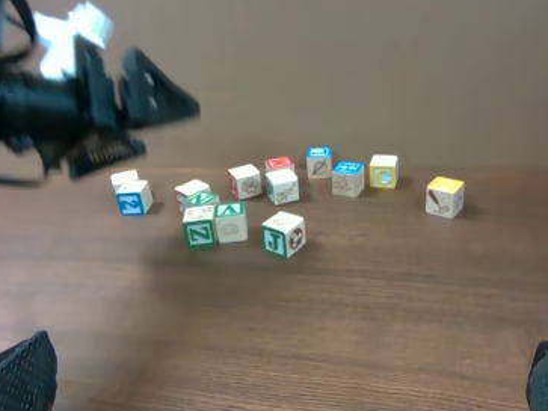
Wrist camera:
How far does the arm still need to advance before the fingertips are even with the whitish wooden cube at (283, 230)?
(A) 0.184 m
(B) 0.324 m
(B) 0.324 m

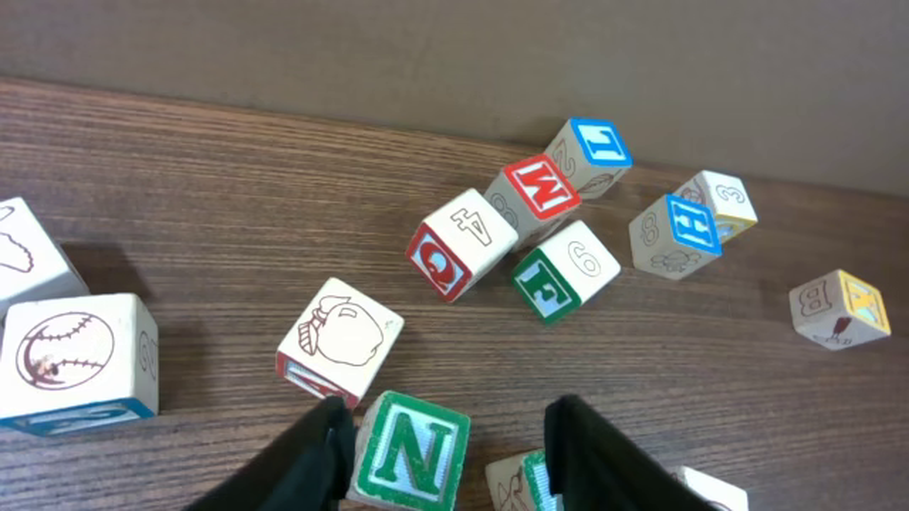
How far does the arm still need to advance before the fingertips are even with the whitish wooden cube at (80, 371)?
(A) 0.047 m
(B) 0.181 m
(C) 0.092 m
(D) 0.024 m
(D) 0.024 m

